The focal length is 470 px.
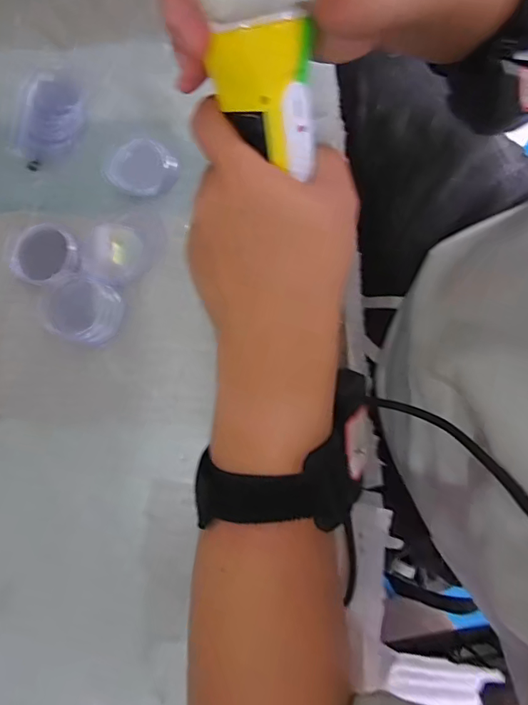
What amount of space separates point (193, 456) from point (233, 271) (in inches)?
6.52

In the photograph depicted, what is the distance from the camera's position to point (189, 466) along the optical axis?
33.3 centimetres

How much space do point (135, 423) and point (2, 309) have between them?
12.5cm

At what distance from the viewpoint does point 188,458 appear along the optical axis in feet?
1.094

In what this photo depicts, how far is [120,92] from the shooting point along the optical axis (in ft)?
1.125

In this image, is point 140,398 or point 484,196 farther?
point 484,196

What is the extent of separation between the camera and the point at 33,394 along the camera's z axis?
324 mm

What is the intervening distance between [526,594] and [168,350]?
0.741ft

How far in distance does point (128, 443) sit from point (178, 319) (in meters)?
0.089

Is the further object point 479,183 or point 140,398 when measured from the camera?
point 479,183

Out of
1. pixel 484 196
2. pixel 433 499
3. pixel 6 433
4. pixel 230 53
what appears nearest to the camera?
pixel 230 53

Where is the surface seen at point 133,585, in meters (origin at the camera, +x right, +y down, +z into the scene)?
(-0.084, 0.140, 0.323)

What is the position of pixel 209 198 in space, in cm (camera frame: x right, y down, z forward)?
(-2.6, -7.3, 20.8)

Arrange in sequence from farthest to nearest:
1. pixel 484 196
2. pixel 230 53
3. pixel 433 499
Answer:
1. pixel 484 196
2. pixel 433 499
3. pixel 230 53

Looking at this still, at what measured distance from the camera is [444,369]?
30.3cm

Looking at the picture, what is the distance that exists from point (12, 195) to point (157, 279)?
138 mm

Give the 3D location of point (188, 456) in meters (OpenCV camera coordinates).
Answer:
(-0.053, 0.065, 0.333)

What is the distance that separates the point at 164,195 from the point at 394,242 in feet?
0.750

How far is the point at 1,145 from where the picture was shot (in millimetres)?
340

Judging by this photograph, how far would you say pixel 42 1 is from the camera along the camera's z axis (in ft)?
1.155

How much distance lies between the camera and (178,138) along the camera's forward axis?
0.344 metres

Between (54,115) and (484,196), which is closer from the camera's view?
(54,115)

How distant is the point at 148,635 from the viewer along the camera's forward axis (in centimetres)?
32.0
